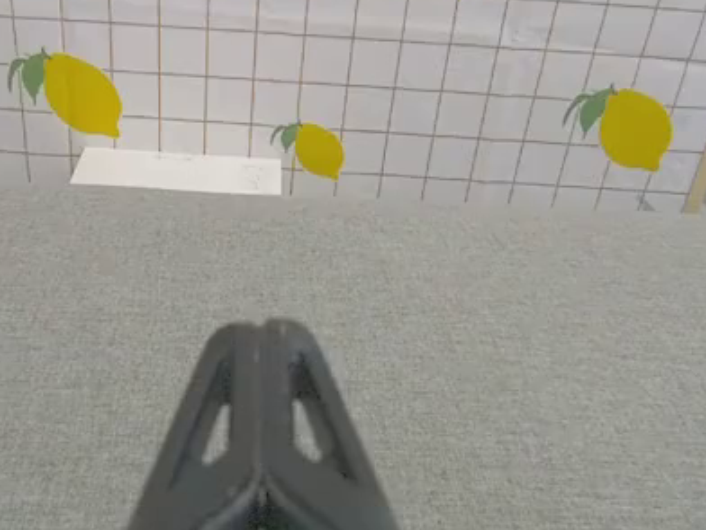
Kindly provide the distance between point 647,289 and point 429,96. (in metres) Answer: roughly 0.587 m
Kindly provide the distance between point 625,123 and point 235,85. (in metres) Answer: roughly 0.421 m
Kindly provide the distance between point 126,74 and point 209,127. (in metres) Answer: roughly 0.105 m
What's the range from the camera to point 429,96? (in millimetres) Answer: roughly 967 mm
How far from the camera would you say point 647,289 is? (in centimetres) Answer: roughly 41.4 cm
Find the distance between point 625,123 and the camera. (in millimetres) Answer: roughly 1001 mm
